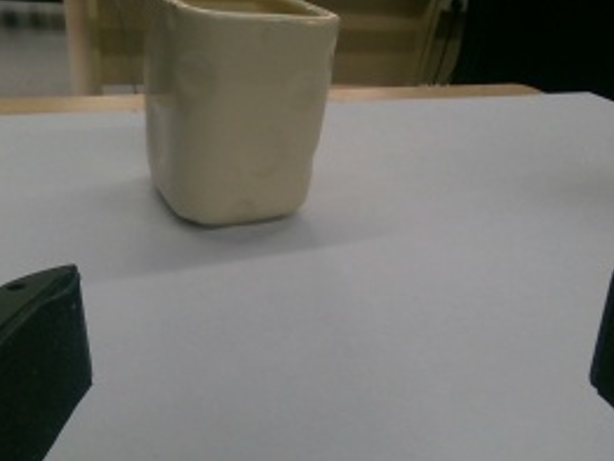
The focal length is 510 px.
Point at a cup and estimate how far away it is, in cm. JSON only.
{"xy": [241, 48], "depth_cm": 22.1}
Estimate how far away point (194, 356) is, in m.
0.206
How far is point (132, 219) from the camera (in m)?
0.282
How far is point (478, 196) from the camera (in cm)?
36.6
